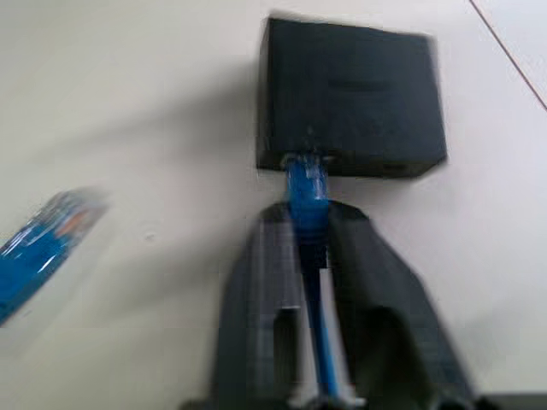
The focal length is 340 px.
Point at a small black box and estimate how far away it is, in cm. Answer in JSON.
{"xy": [350, 95], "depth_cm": 9.5}
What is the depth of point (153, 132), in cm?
11.0
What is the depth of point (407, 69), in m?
0.100
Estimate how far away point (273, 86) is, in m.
0.094
